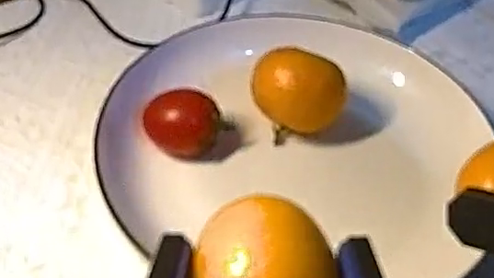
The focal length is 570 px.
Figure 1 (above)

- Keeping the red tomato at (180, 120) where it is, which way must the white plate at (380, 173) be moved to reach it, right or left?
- Left.
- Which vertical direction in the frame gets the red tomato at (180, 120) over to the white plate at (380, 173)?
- Down.
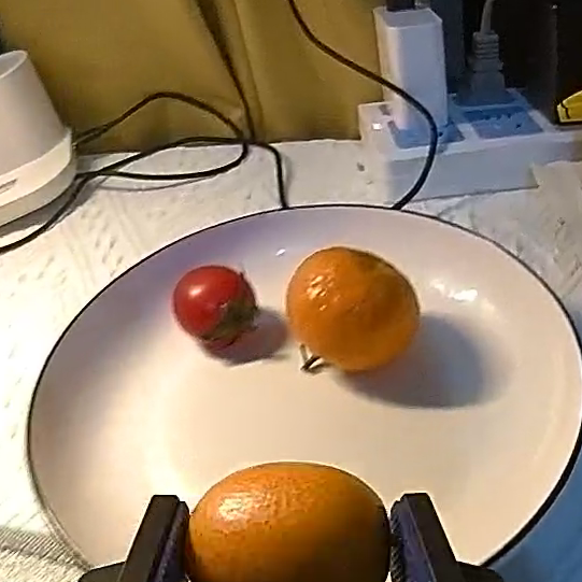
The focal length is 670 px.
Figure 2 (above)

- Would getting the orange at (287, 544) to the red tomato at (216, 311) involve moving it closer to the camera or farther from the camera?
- Farther.
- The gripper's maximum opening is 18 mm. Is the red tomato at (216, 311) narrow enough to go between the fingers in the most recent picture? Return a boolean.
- False
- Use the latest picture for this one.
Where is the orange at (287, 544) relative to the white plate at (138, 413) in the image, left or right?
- Right.
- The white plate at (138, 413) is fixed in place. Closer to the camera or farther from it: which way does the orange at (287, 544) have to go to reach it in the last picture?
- Farther.
